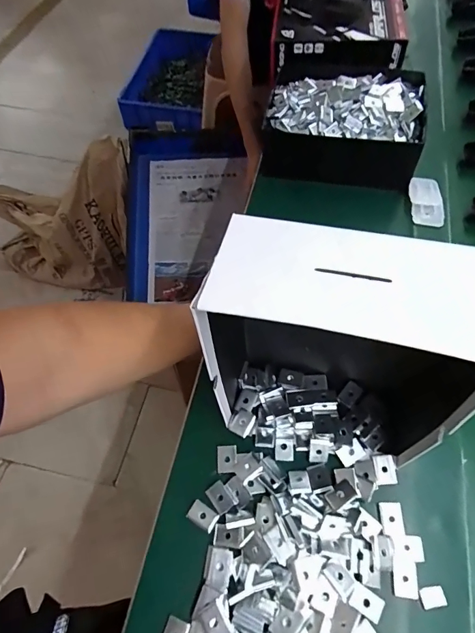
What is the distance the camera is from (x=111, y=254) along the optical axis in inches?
51.09

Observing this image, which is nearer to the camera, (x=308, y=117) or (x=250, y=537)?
(x=250, y=537)

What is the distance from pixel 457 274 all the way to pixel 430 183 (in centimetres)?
42.5

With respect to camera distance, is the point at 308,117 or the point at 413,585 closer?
the point at 413,585

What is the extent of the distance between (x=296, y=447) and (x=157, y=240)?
2.688 feet

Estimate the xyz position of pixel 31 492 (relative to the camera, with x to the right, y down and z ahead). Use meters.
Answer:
(-0.538, 0.460, 1.049)

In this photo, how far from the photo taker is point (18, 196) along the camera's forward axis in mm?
1287

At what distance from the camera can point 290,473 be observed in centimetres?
41.7

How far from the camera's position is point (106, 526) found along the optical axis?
36.68 inches

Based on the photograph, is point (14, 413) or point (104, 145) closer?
point (14, 413)

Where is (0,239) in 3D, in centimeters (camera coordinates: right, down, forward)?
(-90.2, -29.2, 152.5)

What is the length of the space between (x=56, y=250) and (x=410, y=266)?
1185 millimetres

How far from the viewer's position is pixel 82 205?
119.7 cm

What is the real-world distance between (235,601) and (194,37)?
213.6cm

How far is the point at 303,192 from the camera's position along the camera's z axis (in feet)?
2.156

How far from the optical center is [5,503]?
3.387 feet

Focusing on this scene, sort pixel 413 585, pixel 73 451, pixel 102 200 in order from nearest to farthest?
1. pixel 413 585
2. pixel 73 451
3. pixel 102 200

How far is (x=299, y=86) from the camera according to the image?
648mm

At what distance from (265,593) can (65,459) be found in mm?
904

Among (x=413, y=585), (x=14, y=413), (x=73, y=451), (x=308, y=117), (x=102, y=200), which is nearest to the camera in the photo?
(x=14, y=413)

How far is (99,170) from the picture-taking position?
3.911 feet

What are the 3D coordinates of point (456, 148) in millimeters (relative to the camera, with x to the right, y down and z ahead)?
(393, -301, 718)

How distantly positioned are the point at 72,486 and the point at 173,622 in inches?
32.42
